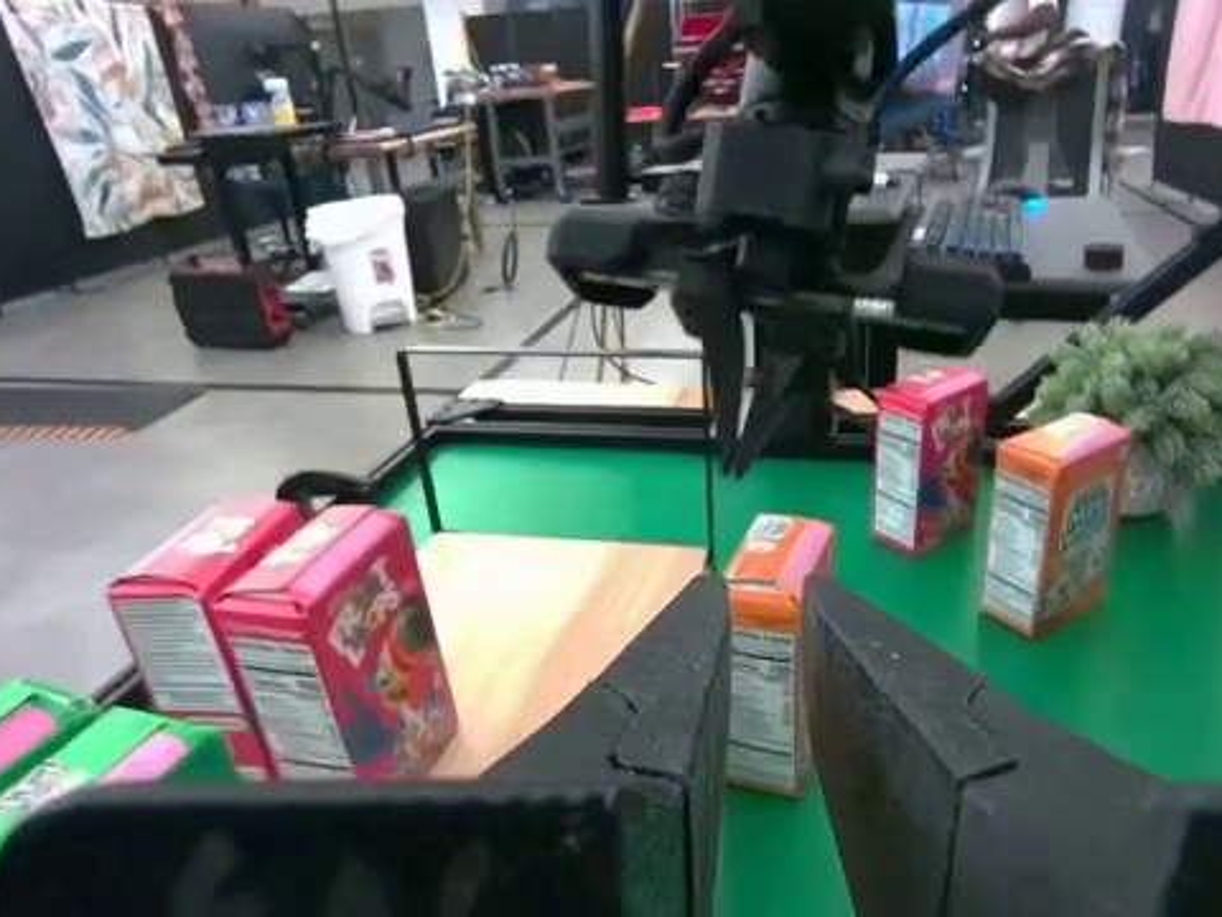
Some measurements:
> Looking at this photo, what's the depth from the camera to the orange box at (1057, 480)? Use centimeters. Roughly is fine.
46
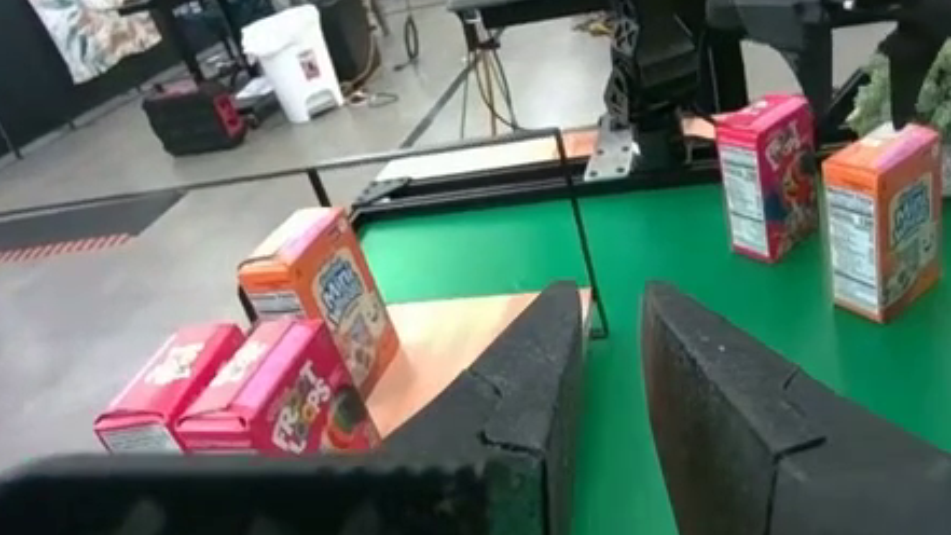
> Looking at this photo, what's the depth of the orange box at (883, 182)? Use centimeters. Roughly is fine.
45
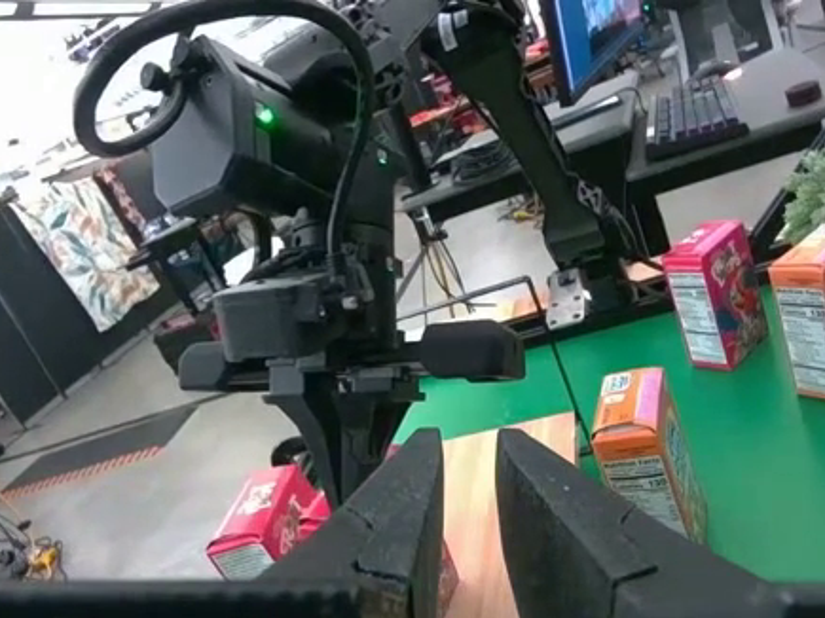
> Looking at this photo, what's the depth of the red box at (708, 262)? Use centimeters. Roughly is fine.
54
